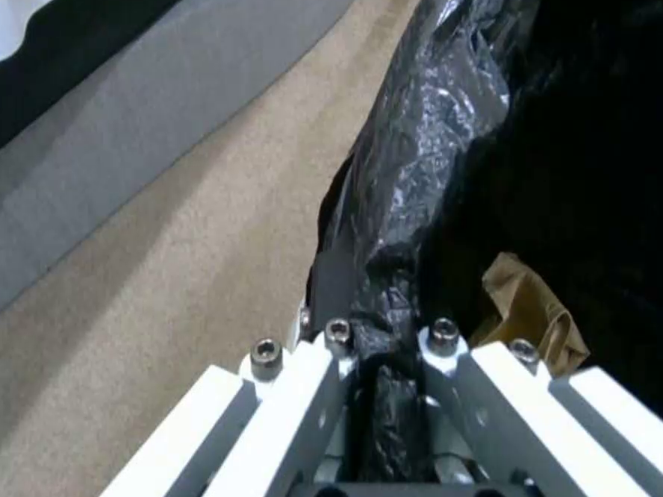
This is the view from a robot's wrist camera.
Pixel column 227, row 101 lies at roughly 65 cm from the camera.
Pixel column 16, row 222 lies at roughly 43 cm from the camera.
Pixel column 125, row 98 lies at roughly 49 cm from the camera.
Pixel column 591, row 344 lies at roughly 23 cm from the camera.
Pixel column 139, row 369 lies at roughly 46 cm from the camera.
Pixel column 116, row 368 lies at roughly 46 cm from the camera.
